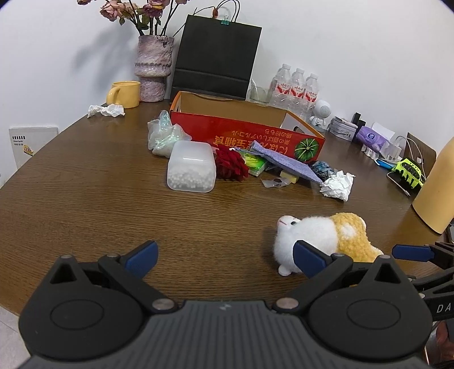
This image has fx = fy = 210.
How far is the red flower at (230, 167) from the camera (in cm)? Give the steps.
True span ≈ 4.5 cm
Endpoints: (229, 178), (234, 150)
Span in pixels = sqrt((234 - 229)^2 + (178 - 150)^2) = 28 px
Depth = focal length * true span / span in pixels = 210 * 4.5 / 28 = 33.8 cm
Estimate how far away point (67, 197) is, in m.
0.23
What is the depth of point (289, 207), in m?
0.31
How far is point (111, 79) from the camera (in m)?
0.68
